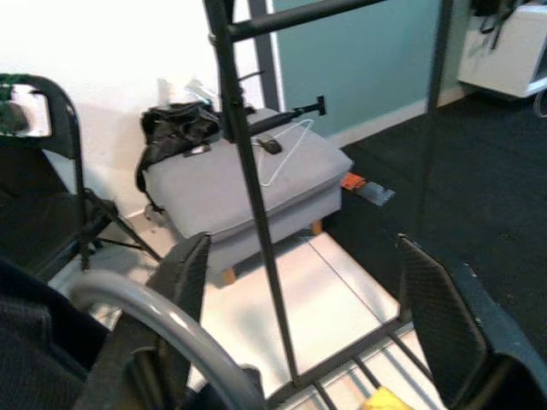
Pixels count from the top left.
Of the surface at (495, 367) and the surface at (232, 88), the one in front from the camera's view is the surface at (495, 367).
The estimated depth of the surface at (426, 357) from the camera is 3.4 in.
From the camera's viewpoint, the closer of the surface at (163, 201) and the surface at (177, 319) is the surface at (177, 319).
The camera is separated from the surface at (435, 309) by 3.3 in.
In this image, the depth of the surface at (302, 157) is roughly 39.4 in.
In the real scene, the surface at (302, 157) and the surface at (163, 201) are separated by 16.5 in, point to point.
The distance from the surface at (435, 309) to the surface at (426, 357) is 0.5 in.
